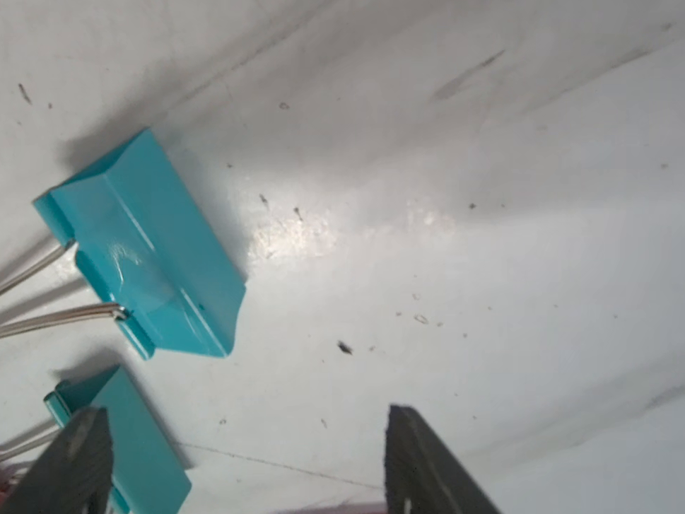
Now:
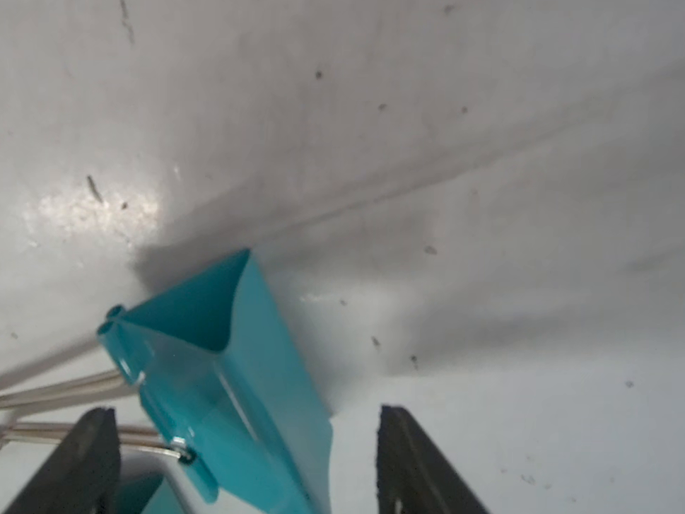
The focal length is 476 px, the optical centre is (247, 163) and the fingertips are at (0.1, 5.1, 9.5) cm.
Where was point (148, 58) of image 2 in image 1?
out of view
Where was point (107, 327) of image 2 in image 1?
[42, 203]
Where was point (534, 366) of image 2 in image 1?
[392, 201]
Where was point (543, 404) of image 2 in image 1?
[411, 238]
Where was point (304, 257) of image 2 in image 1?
[191, 129]
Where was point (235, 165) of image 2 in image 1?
[124, 56]
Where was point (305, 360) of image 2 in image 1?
[211, 224]
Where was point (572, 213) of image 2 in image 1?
[378, 55]
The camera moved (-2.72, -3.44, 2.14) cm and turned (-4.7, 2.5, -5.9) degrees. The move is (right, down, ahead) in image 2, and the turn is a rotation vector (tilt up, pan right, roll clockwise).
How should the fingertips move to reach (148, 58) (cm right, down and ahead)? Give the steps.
Match in image 1: out of view, so can't triangulate
Depth ≈ 7.6 cm
Right of the camera = (x - centre x) · depth / focal length = (148 - 247) · 7.6 / 476 = -1.6 cm
Down from the camera = (y - centre y) · depth / focal length = (58 - 163) · 7.6 / 476 = -1.7 cm
Offset = (right, down, depth) - fingertips = (-1.6, -1.7, 7.6) - (0.1, 5.1, 9.5) = (-1.7, -6.8, -1.9) cm
Between the fingers? no
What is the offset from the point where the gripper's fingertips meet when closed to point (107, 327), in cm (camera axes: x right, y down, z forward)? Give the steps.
Match in image 1: (42, 203)
Lens distortion: small
Corrected for the turn = (42, 203) rotated by (4.7, -2.5, 5.9) degrees = (16, 142)
Disparity in y = 142 - 327 = -185 px
Pixels from centre = 142 - 163 = -21 px
Depth = (focal length · move down - pixels from centre · move ahead) / disparity = (476 · (-3.44) - (-21) · 2.14) / (-185) = (-1637.44 - (-44.94)) / (-185) = -1592.5 / (-185) = 8.6 cm
Right of the camera ≈ -2.6 cm
Down from the camera ≈ 2.8 cm
Offset = (right, down, depth) - fingertips = (-2.6, 2.8, 8.6) - (0.1, 5.1, 9.5) = (-2.7, -2.3, -0.9) cm
Between the fingers? no
